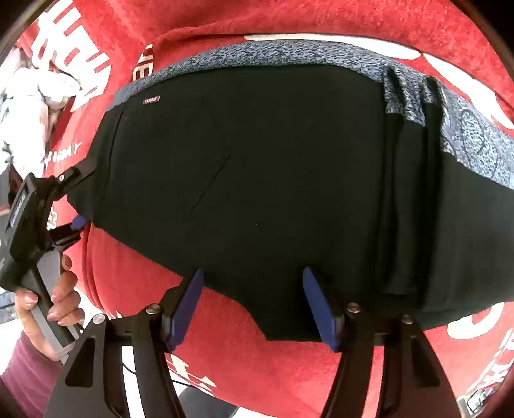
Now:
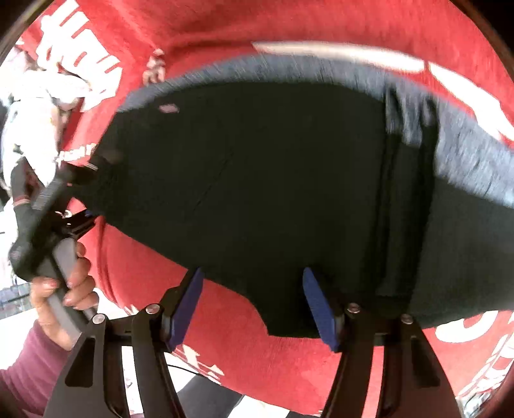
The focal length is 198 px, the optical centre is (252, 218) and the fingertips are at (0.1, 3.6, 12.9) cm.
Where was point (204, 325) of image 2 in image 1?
[194, 335]
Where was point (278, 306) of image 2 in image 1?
[274, 309]
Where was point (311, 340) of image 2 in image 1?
[309, 343]
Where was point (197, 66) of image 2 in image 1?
[185, 58]
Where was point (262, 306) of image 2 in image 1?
[261, 307]
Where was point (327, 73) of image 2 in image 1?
[321, 56]
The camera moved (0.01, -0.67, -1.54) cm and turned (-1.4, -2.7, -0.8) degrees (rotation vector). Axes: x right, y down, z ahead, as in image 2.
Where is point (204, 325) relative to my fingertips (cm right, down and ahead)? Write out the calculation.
Same point in image 1: (194, 335)
Lens distortion: too large to triangulate
Estimated depth ≈ 17.6 cm
Right of the camera ≈ -4.9 cm
Down from the camera ≈ 10.9 cm
Offset = (right, down, depth) − fingertips = (-4.9, 10.9, 17.6) − (0.1, 3.6, 12.9) = (-5.0, 7.3, 4.7) cm
Would closing now pinch that exact spot? no
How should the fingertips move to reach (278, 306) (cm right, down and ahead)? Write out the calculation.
Same point in image 1: (274, 309)
Lens distortion: small
With the camera's turn undone = (274, 309) rotated by (1.4, 2.7, 0.8) degrees = (282, 304)
Disparity in x = 282 − 278 = 4 px, too small to triangulate
Estimated depth ≈ 13.2 cm
Right of the camera ≈ 1.9 cm
Down from the camera ≈ 6.4 cm
Offset = (right, down, depth) − fingertips = (1.9, 6.4, 13.2) − (0.1, 3.6, 12.9) = (1.8, 2.8, 0.3) cm
Would closing now pinch that exact spot? no
